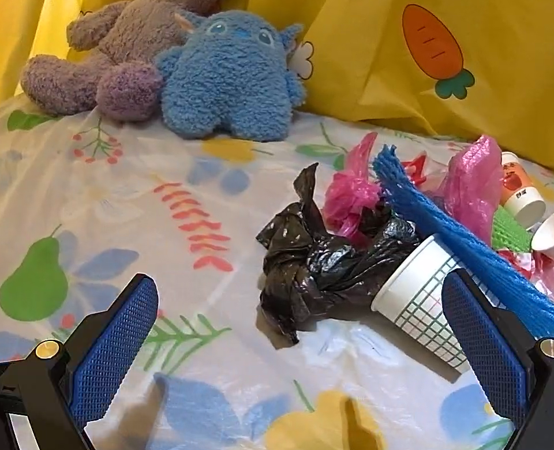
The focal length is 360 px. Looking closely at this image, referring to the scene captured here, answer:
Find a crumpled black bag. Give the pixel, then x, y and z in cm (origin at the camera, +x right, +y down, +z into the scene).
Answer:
(316, 257), at (2.4, 2.0, 21.5)

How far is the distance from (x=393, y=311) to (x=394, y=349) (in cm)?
3.3

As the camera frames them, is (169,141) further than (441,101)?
No

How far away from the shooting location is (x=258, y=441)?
0.518 ft

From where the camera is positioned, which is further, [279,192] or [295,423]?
[279,192]

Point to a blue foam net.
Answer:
[466,245]

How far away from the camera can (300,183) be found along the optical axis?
0.851 ft

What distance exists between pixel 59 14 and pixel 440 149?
68.1cm

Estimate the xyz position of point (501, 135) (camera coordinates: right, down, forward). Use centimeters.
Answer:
(35.3, -13.2, 46.0)

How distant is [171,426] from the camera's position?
0.157 meters

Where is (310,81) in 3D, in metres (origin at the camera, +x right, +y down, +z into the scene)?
(0.046, -0.200, 0.460)

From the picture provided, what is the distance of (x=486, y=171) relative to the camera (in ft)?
0.753

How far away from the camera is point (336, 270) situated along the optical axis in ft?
0.687

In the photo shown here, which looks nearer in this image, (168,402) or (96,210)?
(168,402)

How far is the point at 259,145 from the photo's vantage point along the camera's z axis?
1.347ft

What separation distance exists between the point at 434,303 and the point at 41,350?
19.1 cm

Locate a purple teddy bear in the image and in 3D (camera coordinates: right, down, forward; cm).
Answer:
[131,32], at (-23.2, -28.9, 45.2)

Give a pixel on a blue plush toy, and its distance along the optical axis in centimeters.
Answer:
(229, 72), 39.2 centimeters

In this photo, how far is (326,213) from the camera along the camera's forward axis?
0.302m

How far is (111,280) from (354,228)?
0.180m

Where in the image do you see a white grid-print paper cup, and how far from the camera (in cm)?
(420, 303), 19.1 cm

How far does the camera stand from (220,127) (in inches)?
16.84
